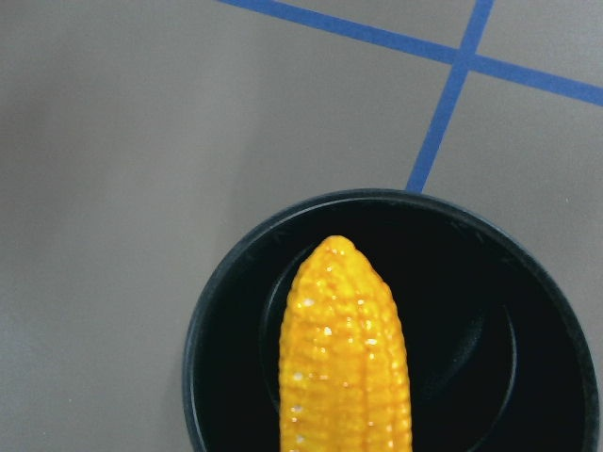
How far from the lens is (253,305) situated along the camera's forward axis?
0.856 ft

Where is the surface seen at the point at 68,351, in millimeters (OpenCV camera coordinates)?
(-170, 93, 316)

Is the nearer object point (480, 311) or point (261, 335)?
point (480, 311)

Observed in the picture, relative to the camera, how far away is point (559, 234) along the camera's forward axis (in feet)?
0.814

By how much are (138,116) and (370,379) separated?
0.244 meters

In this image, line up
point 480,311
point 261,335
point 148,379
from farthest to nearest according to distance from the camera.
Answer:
point 148,379 > point 261,335 > point 480,311

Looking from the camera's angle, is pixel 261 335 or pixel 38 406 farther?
pixel 38 406

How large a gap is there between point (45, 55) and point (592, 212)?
39.0 cm

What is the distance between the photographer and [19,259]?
0.330 meters

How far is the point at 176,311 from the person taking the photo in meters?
0.298

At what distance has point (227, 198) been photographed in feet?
0.964

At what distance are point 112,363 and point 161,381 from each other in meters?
0.040

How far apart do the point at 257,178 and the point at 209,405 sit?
14.3 centimetres

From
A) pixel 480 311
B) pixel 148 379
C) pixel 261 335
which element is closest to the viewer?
pixel 480 311

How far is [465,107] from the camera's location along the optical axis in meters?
0.262

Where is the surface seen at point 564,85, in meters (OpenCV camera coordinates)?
(0.152, -0.080, 0.250)

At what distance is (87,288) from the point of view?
12.40 inches

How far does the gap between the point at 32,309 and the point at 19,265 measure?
0.035 metres

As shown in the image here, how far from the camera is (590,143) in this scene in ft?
0.808

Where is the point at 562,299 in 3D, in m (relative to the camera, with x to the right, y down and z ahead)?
(0.101, 0.029, 0.168)

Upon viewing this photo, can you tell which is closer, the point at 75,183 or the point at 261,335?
the point at 261,335

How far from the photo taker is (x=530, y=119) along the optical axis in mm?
254

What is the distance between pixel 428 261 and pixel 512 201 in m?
0.060
